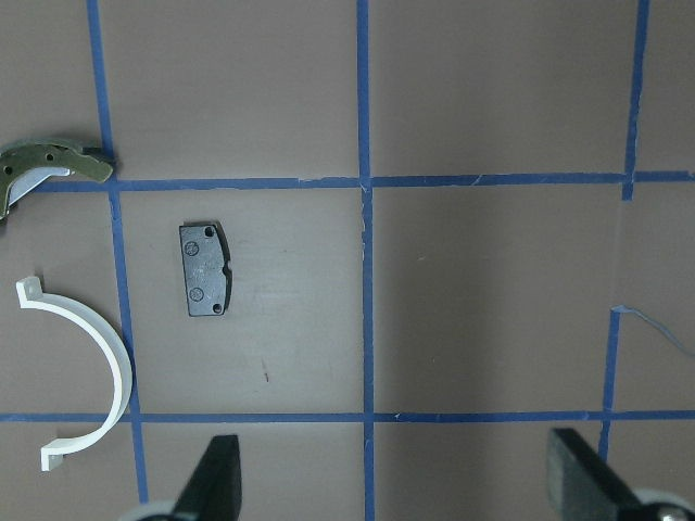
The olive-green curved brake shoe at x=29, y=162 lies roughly 44.6 centimetres from the fingertips.
